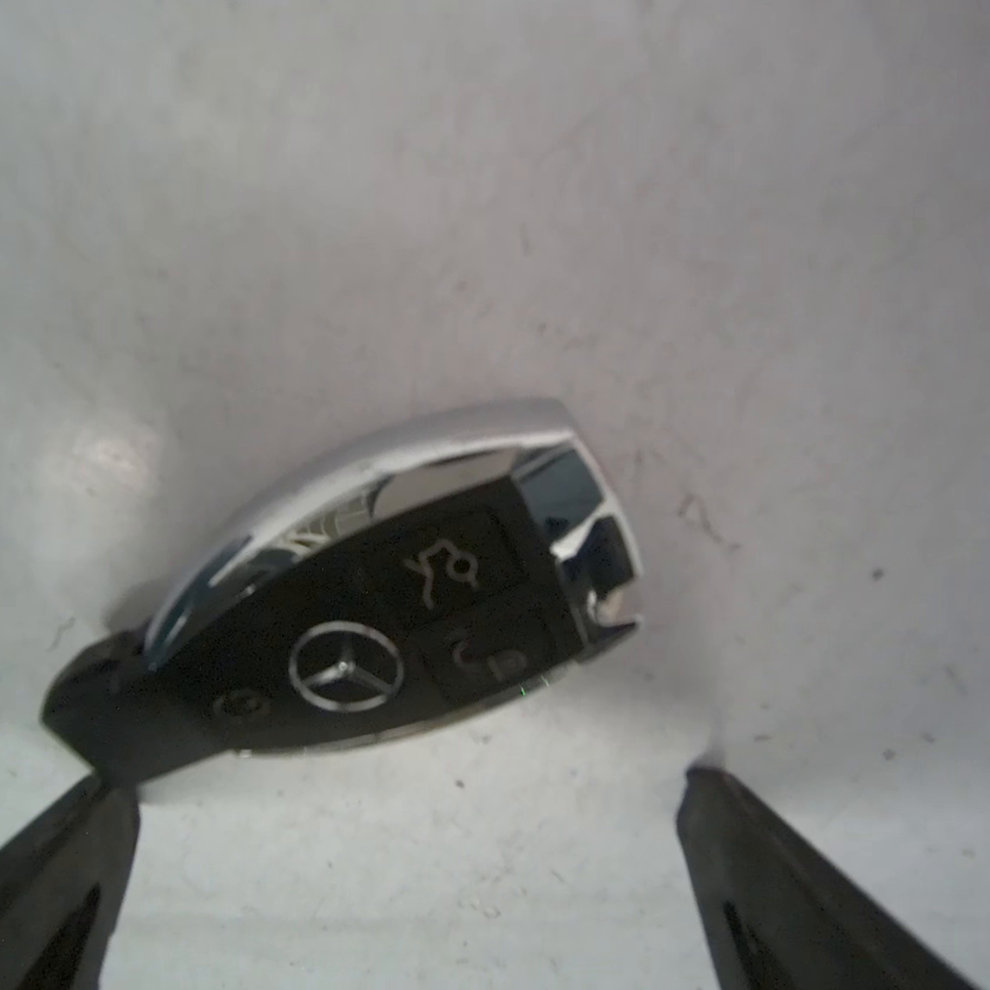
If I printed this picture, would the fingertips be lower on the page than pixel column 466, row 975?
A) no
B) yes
A) no
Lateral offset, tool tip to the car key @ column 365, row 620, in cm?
0.6 centimeters to the left
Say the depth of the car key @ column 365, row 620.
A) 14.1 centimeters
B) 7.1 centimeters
B) 7.1 centimeters
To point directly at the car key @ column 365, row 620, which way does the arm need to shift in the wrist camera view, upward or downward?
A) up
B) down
A) up
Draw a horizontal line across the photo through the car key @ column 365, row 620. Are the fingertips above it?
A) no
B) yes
A) no
